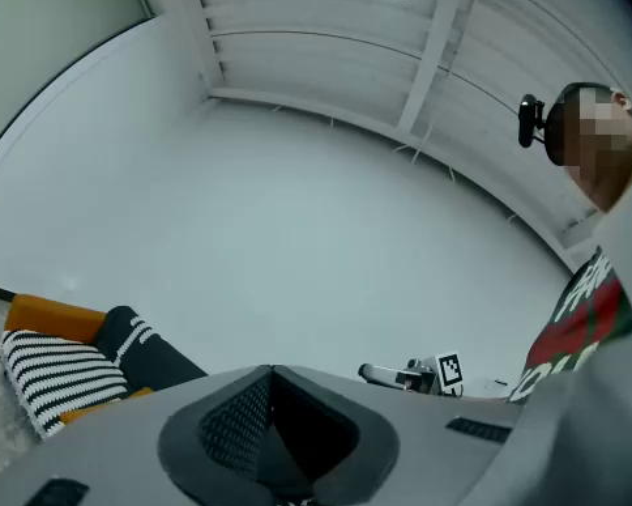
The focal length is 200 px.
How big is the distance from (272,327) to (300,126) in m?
1.601

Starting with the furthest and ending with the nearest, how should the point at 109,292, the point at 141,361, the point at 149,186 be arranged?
the point at 149,186 → the point at 109,292 → the point at 141,361

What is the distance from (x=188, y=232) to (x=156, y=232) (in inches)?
10.11

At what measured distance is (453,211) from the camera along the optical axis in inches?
55.33

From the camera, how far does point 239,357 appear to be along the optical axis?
867mm

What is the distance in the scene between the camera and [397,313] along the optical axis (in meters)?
1.072

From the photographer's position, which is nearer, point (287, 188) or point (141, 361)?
point (141, 361)

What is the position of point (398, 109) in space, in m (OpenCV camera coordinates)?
(0.639, -1.040, 1.279)

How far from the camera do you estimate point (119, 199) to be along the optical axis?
1084mm

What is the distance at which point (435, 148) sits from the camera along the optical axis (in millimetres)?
1357

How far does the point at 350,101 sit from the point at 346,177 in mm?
633

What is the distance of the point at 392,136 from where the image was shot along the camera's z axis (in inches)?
55.98

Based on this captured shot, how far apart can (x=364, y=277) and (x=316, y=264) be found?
0.284 metres

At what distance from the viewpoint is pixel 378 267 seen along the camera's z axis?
1.159 meters

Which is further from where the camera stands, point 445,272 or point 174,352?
point 445,272

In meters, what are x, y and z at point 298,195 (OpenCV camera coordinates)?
(-0.109, -0.379, 1.278)

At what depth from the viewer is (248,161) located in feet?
4.426

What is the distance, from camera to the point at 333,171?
1.387 metres

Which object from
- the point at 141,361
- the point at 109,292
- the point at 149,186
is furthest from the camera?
the point at 149,186

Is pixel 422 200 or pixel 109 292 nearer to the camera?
pixel 109 292

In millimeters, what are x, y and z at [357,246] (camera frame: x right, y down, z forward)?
(245, -40, 1192)

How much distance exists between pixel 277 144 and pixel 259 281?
3.604 ft

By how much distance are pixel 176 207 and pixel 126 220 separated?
0.444 meters
